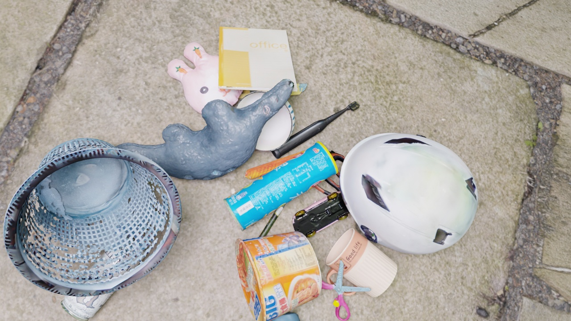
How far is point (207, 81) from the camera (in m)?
0.78
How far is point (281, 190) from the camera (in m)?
0.73
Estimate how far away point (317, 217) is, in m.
0.78
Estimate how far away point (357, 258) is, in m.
0.73
